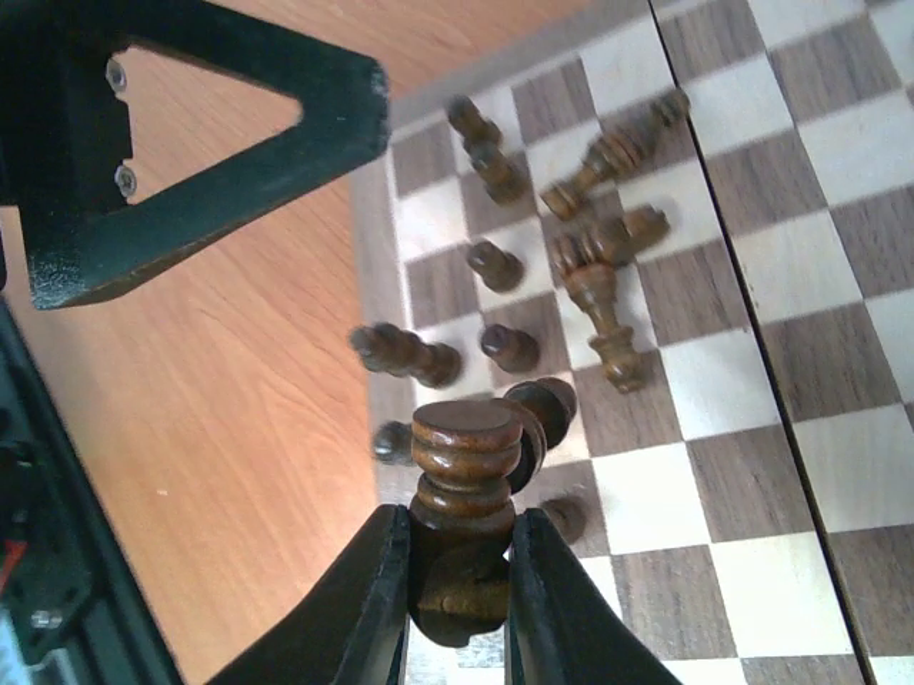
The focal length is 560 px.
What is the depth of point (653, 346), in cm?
18.4
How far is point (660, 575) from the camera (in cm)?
16.8
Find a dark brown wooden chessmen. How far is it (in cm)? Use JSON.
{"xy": [392, 350], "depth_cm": 17.5}
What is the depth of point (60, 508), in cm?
32.6
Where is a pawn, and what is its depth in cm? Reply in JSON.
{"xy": [511, 348], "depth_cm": 18.3}
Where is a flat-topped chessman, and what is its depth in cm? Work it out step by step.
Pixel: (617, 153)
Edge pixels: (547, 206), (687, 100)
Size in the image = √((687 - 547)² + (206 - 100)²) = 176 px
Actual size ≈ 5.8 cm
Distance from the camera = focal length × actual size / size in the image = 560 × 5.8 / 176 = 18.5 cm
